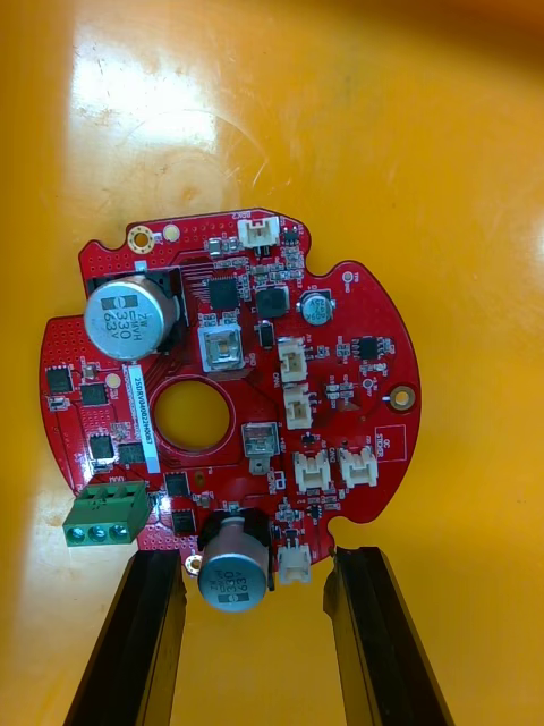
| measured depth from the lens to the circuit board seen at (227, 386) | 10.3 cm |
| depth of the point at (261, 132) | 10.2 cm |
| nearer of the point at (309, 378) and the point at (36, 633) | the point at (309, 378) |
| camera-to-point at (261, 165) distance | 10.3 cm |
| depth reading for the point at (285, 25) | 9.8 cm |
